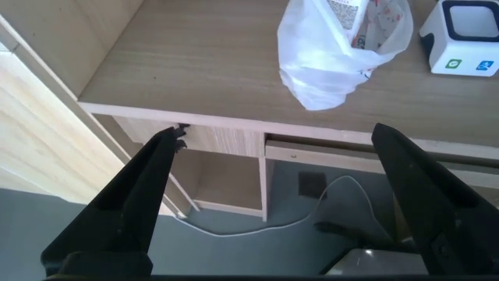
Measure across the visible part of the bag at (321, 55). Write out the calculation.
Physical span ≈ 15.4 cm
Opposite edges: (278, 55), (395, 55)
Span in pixels = 395 - 278 = 117 px
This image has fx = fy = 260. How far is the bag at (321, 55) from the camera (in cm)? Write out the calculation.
Distance = focal length * physical span / span in pixels = 260 * 15.4 / 117 = 34.2 cm
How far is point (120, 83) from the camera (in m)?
0.46
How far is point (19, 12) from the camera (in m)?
0.33
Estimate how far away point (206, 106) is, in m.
0.42
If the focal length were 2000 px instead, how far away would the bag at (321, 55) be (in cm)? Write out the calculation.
Distance = focal length * physical span / span in pixels = 2000 * 15.4 / 117 = 263.2 cm
